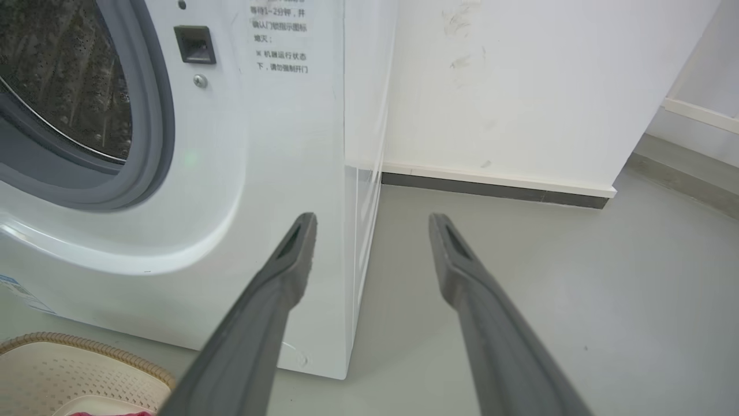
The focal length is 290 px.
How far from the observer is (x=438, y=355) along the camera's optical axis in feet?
1.655

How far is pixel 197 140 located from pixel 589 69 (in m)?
0.813

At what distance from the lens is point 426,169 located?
34.19 inches

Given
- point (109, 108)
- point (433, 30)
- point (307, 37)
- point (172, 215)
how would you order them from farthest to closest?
point (433, 30) → point (109, 108) → point (172, 215) → point (307, 37)

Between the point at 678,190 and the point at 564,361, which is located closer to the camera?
the point at 564,361

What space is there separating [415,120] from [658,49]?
55.8 centimetres

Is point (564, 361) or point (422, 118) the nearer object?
point (564, 361)

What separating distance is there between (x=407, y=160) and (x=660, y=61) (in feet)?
2.070

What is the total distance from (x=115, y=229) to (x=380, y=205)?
0.614 meters

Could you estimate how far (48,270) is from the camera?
369 mm

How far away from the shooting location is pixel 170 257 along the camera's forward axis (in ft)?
1.037

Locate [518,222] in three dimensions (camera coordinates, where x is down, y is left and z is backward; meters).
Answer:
(0.049, -0.426, -0.795)

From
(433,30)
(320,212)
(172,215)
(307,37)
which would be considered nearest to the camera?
(307,37)

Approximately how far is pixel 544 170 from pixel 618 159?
185 mm

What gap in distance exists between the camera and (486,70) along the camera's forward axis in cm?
68.3

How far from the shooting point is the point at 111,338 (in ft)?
1.593

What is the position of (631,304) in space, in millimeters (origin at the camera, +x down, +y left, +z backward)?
(217, -580, -597)

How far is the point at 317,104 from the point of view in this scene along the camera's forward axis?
17.1 centimetres

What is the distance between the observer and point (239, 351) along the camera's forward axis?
0.203ft

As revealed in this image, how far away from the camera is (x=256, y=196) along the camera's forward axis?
0.733ft

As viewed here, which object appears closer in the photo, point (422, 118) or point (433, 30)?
point (433, 30)

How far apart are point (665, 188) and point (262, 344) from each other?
1409 millimetres

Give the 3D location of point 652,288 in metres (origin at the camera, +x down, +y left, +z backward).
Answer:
(0.194, -0.668, -0.633)
